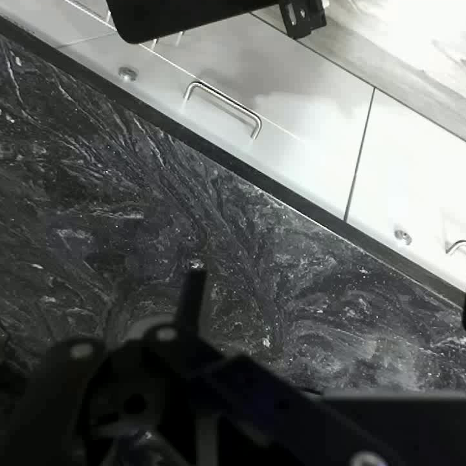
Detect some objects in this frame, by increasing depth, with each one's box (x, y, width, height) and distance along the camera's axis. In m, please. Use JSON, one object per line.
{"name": "white cabinet", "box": [61, 35, 311, 183], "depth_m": 0.535}
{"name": "white cabinet", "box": [154, 14, 219, 169], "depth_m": 0.535}

